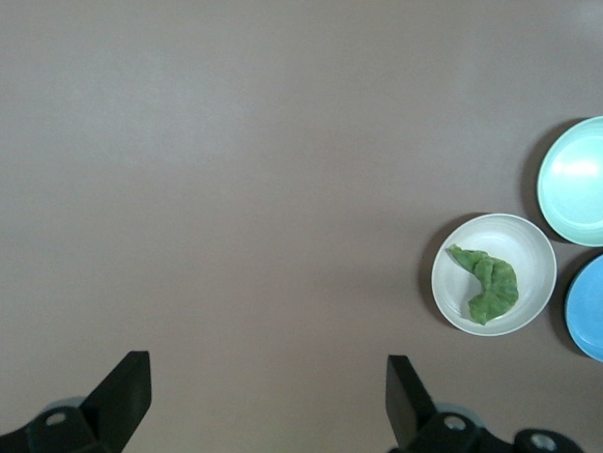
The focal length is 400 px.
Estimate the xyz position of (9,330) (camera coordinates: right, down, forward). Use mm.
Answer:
(-478, 170, 645)

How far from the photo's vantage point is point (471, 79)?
60.8 centimetres

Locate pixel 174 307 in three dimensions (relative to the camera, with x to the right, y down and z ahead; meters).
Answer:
(-0.206, 0.131, 0.648)

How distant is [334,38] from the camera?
59.2 centimetres

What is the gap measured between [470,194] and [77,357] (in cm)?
69.3

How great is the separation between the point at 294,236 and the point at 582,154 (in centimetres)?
46.2

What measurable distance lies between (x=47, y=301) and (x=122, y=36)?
1.416 ft

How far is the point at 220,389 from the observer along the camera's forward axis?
673 millimetres

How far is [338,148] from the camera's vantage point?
0.617 metres

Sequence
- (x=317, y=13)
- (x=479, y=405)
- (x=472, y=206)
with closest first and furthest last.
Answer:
(x=317, y=13), (x=472, y=206), (x=479, y=405)

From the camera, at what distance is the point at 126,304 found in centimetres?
64.5

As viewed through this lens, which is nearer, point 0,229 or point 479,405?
point 0,229

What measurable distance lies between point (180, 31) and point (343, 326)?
1.705 ft

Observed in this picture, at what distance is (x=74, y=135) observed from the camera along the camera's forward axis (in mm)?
600

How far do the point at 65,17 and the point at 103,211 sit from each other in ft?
0.950

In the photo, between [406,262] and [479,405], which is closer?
[406,262]

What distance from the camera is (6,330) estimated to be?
2.115 ft

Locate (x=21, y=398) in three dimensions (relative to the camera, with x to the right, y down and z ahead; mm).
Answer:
(-472, 289, 663)

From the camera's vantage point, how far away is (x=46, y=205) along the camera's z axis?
61.6 cm

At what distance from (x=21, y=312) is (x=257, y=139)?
476 millimetres

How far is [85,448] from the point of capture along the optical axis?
0.313 ft

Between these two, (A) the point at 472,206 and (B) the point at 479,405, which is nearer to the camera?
(A) the point at 472,206

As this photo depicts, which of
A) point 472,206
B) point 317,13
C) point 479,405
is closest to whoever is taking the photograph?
point 317,13
